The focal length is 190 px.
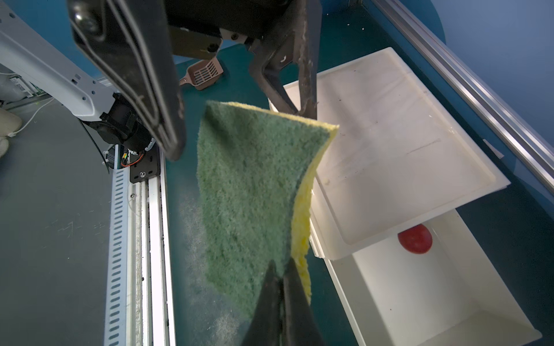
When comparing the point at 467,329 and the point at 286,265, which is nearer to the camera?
the point at 286,265

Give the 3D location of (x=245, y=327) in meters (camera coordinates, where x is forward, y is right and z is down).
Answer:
(0.344, -0.055, 0.272)

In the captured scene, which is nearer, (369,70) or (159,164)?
(369,70)

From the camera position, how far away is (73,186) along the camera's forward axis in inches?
19.51

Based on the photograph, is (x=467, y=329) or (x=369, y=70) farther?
(x=467, y=329)

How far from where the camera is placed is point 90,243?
43.3 centimetres

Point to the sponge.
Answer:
[248, 185]

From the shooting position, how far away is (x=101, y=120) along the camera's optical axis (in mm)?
398

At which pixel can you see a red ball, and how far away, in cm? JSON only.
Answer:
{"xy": [414, 240], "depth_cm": 21.0}

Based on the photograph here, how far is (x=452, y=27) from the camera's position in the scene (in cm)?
45.5

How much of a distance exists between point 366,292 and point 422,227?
203 millimetres

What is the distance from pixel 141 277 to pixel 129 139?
0.946 ft

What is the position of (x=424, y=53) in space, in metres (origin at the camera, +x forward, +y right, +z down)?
(0.494, 0.378, -0.261)

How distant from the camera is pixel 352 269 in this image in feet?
1.193

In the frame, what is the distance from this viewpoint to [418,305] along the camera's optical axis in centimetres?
33.2

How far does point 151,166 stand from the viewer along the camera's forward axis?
0.485 m

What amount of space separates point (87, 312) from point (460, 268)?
2.234 feet

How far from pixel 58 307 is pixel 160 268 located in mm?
206

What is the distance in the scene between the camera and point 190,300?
14.64 inches
